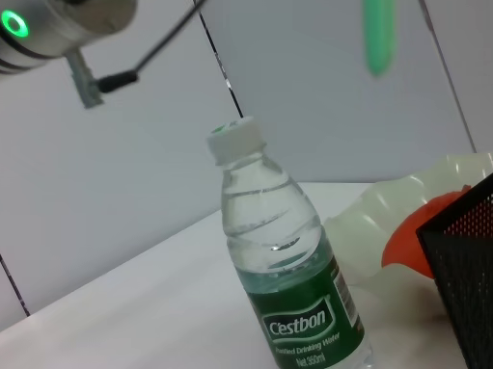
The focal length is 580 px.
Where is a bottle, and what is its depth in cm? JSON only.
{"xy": [284, 283], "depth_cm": 33.3}
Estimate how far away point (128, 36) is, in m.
0.861
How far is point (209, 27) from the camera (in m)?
0.901
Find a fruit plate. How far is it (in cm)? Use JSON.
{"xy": [385, 208], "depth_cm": 50.8}
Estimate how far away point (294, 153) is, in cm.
85.8
